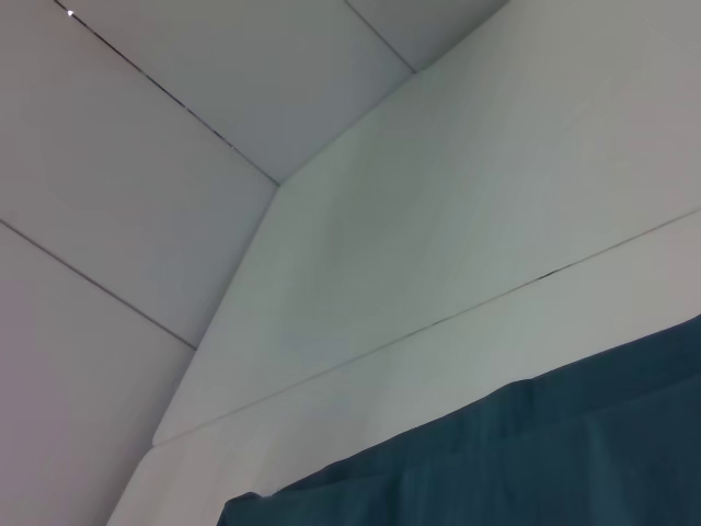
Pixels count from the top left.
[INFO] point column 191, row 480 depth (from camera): 30.9 in
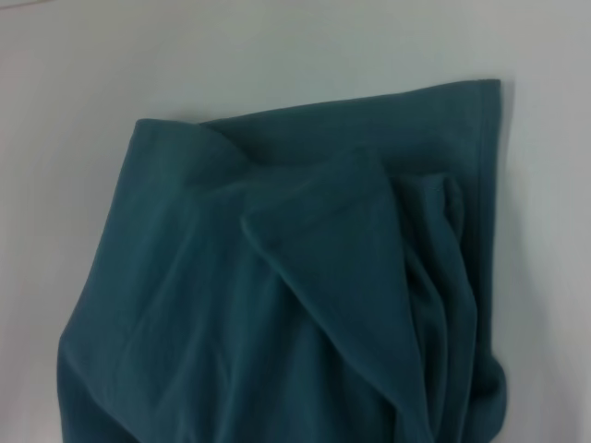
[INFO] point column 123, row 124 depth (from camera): 17.0 in
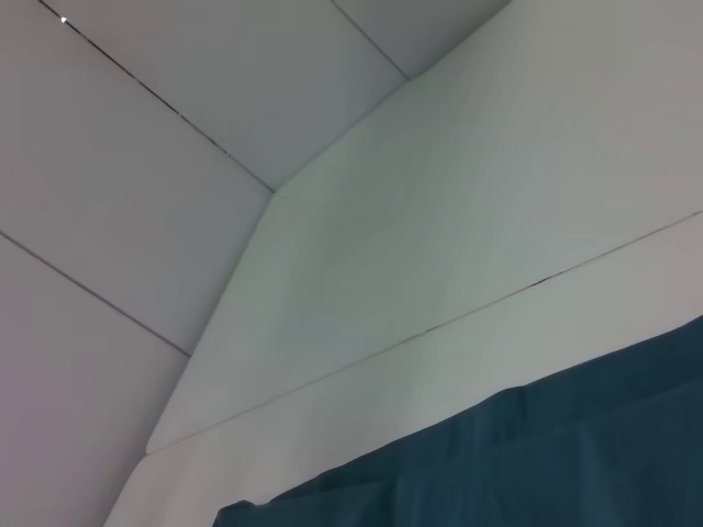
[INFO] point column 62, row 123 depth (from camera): 44.1 in
